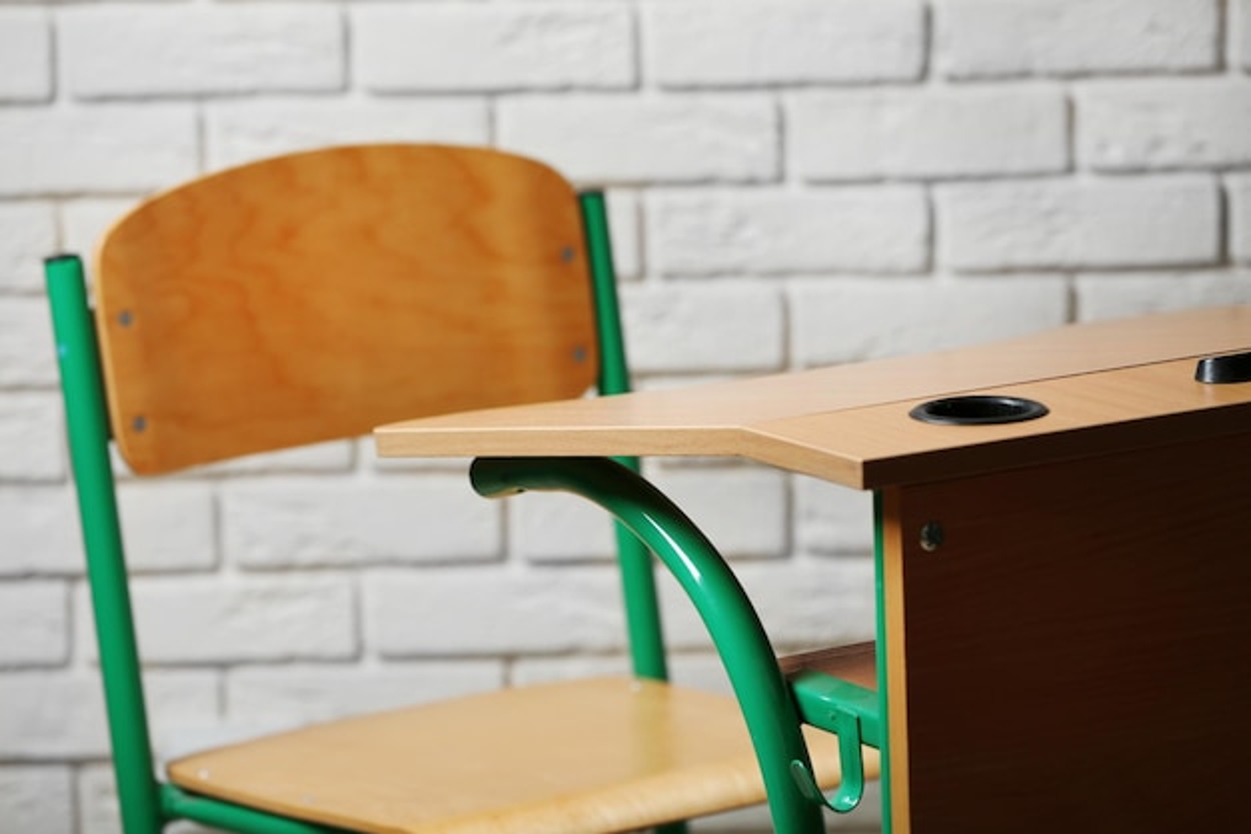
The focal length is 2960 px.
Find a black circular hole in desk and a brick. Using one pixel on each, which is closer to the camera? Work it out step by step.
Black circular hole in desk: pixel (978, 411), depth ≈ 161.7 cm
Brick: pixel (334, 125), depth ≈ 246.2 cm
Compare the depths: 161.7 < 246.2
Closer: black circular hole in desk
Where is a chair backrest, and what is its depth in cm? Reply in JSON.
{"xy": [338, 301], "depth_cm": 210.4}
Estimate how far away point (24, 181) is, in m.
2.471
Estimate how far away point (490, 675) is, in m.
2.539
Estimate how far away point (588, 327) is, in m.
2.207
